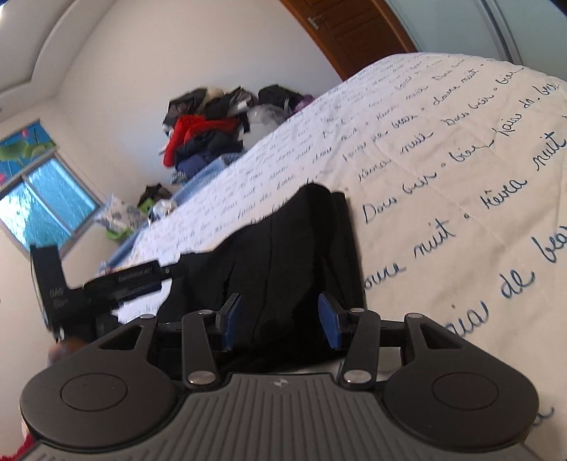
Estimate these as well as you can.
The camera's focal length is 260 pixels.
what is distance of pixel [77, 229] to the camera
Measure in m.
2.165 metres
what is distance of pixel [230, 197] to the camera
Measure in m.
0.549 metres
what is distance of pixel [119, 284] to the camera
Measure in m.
0.223 metres
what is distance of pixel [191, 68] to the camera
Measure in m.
2.073 metres
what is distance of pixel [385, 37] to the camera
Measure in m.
1.775 metres
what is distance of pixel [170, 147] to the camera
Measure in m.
2.003 metres
